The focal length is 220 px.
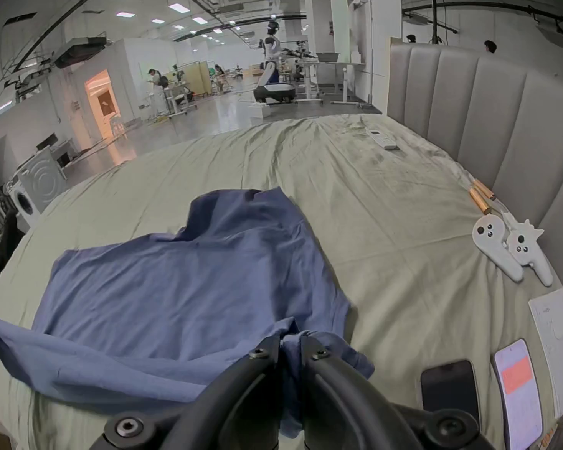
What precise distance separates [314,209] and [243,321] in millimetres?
231

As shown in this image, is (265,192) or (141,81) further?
(141,81)

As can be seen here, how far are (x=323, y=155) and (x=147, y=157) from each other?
0.749 meters

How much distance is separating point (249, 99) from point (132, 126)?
3.653m

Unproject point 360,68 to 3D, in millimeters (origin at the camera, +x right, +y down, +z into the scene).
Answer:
(1240, -2600, 2838)

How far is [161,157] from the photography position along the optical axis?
2.515 ft

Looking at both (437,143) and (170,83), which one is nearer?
(437,143)

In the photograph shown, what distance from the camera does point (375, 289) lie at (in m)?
0.257

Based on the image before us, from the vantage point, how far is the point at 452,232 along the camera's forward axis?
309 mm

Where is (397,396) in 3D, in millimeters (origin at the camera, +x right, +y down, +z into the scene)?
(120, 177, 157)

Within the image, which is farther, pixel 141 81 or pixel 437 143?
pixel 141 81

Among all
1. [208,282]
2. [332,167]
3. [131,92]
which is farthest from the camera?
[131,92]

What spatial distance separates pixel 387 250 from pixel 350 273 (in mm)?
75

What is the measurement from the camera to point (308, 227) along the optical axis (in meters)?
0.351

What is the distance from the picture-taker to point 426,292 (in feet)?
0.786

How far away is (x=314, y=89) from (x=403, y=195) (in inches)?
181.31

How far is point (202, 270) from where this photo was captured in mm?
317

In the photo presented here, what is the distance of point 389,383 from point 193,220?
374 millimetres

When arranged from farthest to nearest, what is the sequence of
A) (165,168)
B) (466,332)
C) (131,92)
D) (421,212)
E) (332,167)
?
(131,92)
(165,168)
(332,167)
(421,212)
(466,332)

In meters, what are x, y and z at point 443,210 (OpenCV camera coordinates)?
(0.318, -0.038, 0.353)

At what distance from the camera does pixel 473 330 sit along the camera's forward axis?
18.3cm

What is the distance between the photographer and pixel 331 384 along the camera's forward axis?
0.060 metres

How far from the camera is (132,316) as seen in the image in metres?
0.264
